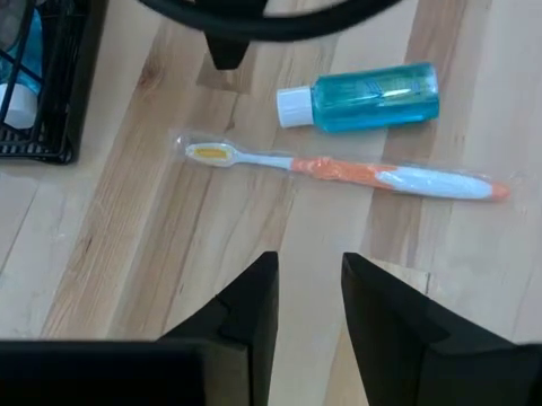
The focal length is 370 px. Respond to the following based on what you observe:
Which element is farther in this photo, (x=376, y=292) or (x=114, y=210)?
(x=114, y=210)

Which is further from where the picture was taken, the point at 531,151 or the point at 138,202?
the point at 138,202

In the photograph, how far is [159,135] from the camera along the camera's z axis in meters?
0.246

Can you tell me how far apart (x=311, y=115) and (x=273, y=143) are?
29 millimetres

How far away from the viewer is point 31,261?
0.787 feet

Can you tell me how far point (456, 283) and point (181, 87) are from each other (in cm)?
21.1

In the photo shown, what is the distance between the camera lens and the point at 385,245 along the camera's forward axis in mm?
202

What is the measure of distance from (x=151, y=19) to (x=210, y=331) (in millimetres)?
273

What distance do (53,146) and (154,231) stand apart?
8.9 centimetres

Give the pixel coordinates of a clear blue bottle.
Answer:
(372, 95)

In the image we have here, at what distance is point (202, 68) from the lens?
0.253 metres

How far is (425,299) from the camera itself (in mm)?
73

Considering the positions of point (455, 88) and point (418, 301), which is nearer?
point (418, 301)

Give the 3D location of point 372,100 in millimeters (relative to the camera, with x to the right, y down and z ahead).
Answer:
(57, -58, 206)

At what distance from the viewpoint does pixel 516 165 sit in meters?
0.200

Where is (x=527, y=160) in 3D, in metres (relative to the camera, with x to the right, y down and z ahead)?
(0.143, -0.024, 0.199)

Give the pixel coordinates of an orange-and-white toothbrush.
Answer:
(366,171)

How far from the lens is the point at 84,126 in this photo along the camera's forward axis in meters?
0.258

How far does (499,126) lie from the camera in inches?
8.14
